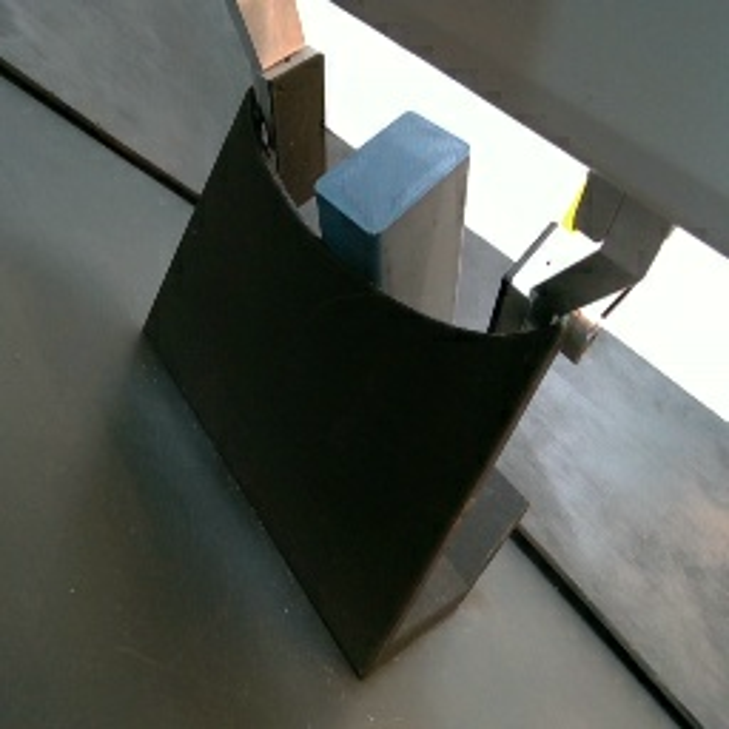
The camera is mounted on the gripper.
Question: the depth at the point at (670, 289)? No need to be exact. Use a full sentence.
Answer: The picture puts the point at (670, 289) at a depth of 46 centimetres.

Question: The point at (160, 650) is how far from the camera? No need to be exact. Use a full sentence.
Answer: The distance between the camera and the point at (160, 650) comes out to 8 centimetres.

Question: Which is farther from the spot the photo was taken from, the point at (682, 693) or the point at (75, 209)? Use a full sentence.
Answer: Given the point at (682, 693) and the point at (75, 209), the farther one from the lens is the point at (682, 693).

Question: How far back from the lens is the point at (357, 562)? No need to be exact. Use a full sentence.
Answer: The picture puts the point at (357, 562) at a depth of 11 centimetres.

